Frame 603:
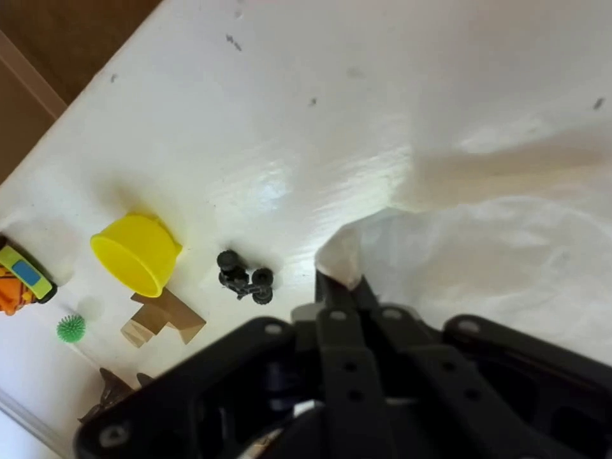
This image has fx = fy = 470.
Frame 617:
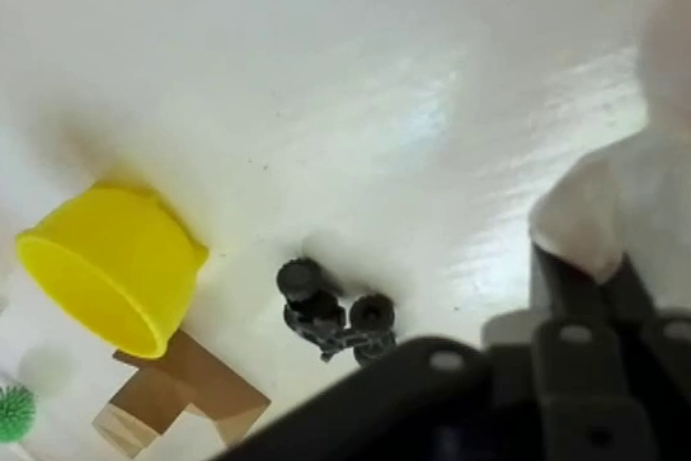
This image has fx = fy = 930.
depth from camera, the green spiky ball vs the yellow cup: farther
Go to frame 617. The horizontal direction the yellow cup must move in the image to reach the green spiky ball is left.
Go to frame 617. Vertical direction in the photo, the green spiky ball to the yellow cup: up.
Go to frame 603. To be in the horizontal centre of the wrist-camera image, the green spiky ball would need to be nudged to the right.
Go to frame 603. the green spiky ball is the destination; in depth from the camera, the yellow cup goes farther
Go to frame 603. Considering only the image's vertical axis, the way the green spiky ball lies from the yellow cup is down.
